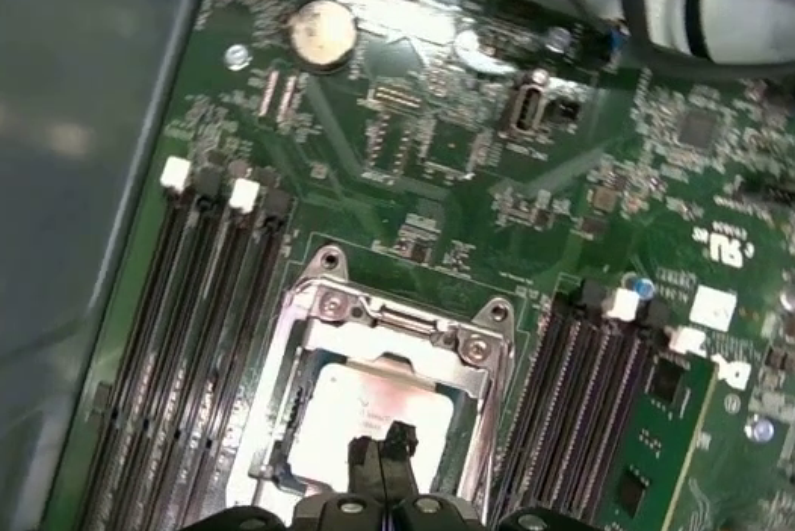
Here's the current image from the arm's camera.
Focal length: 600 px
Prompt: Would you mind estimating how wide the round coin battery at (x=322, y=32) is?
Response: Close to 2.0 cm.

Prompt: how far the cpu at (x=354, y=400) from the round coin battery at (x=322, y=32)
Response: About 11.3 cm apart.

Prompt: Depth reading at the round coin battery at (x=322, y=32)?
Response: Roughly 18.3 cm from the viewpoint.

